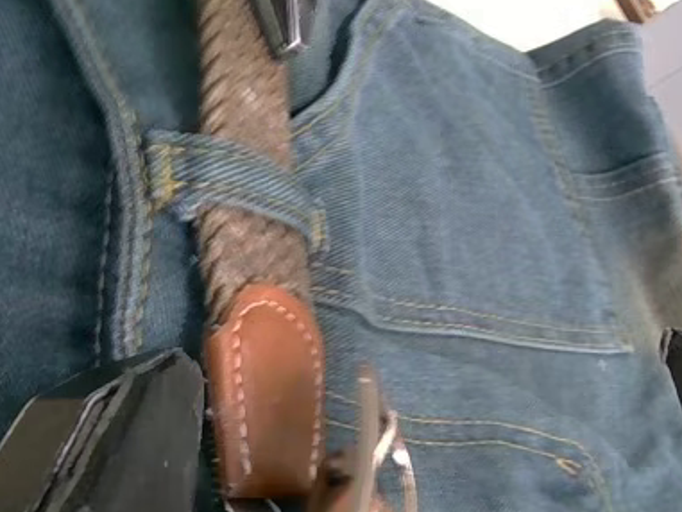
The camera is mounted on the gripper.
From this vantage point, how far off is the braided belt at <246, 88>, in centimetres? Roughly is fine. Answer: roughly 15 centimetres
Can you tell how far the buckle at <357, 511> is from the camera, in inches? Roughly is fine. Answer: roughly 4 inches
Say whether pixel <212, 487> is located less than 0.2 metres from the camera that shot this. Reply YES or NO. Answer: YES
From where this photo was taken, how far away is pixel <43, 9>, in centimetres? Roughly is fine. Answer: roughly 15 centimetres
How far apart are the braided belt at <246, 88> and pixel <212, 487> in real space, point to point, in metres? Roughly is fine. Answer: roughly 0.08 metres
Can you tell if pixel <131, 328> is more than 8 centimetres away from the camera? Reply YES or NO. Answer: YES
